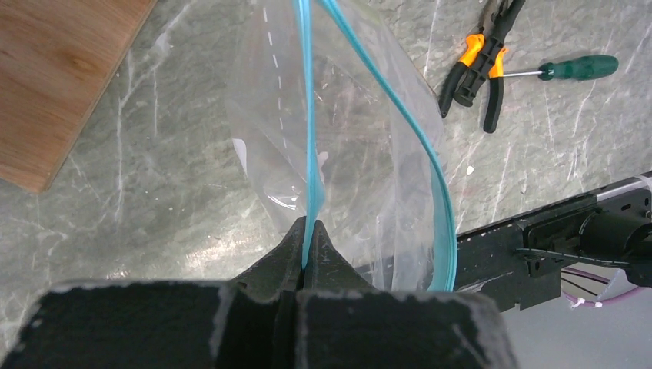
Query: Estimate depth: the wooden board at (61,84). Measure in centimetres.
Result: approx. 26.6 centimetres
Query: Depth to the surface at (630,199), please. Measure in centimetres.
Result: approx. 43.8 centimetres
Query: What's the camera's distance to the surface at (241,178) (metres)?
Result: approx. 0.325 metres
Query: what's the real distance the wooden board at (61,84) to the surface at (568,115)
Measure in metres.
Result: approx. 0.529 metres
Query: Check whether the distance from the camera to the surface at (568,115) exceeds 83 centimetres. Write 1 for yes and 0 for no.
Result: 0
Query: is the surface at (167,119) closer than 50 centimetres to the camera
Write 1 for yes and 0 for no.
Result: 1
